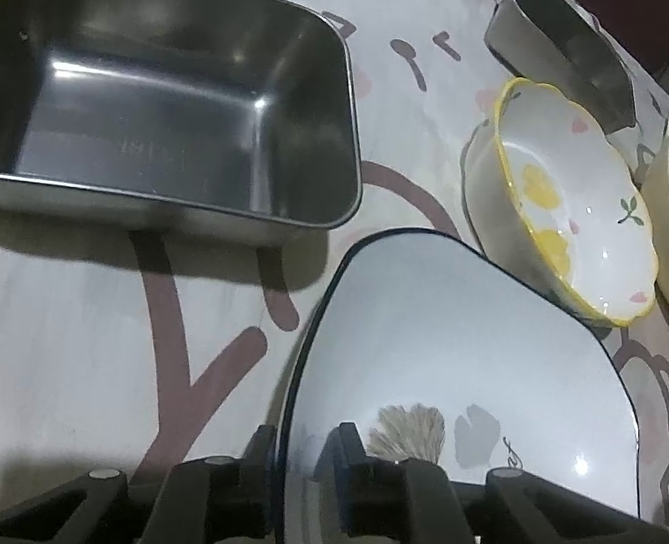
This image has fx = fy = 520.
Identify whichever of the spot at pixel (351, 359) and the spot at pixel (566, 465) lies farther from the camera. The spot at pixel (566, 465) lies farther out.
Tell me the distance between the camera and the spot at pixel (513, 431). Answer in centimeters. 21.5 centimetres, roughly.
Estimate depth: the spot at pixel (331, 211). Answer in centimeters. That's 17.0 centimetres.
